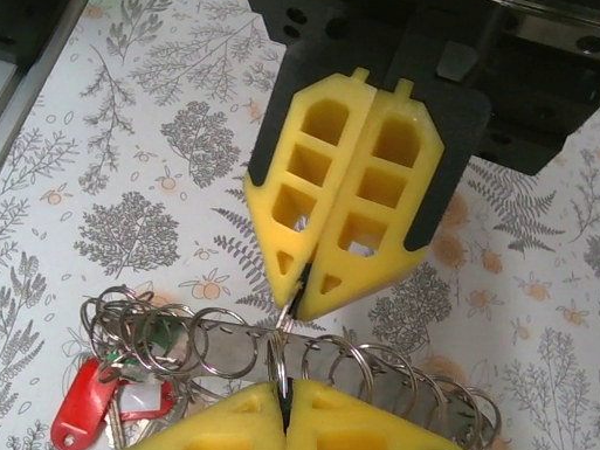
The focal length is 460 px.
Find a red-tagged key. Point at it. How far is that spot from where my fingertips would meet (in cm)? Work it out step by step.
Where the fingertips would meet: pixel (284, 406), depth: about 9.3 cm
Red-tagged key: pixel (76, 428), depth: about 22.7 cm
Ahead = object depth - fingertip depth = 22.7 - 9.3 = 13.4 cm
Right of the fingertips: about -10.2 cm
Down from the fingertips: about 6.3 cm
Total distance = sqrt(ahead^2 + right^2 + down^2) = sqrt(13.4^2 + (-10.2)^2 + 6.3^2) = 18.0 cm
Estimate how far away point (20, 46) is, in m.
0.32
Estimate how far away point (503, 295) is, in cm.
35.2
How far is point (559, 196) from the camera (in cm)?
42.2
